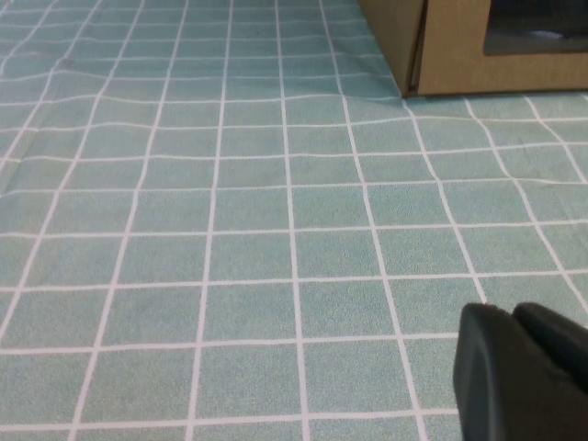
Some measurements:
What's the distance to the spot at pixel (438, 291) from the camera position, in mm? about 264 millimeters
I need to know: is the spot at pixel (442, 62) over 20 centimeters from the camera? yep
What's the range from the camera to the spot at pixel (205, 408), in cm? about 22 centimeters
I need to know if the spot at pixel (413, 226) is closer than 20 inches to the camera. yep
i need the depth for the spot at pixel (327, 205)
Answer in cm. about 31 centimeters
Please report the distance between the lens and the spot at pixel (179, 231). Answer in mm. about 294 millimeters
